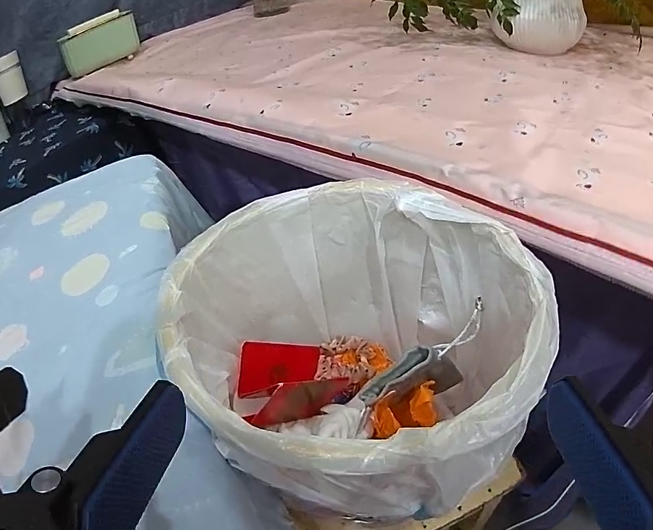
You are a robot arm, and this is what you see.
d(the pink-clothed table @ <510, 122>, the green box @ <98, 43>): 0.924 metres
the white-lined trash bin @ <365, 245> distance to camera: 0.380 metres
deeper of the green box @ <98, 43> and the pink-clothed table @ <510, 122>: the green box
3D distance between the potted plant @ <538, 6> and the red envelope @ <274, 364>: 0.579 metres
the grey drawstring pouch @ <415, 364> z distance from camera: 0.317 metres
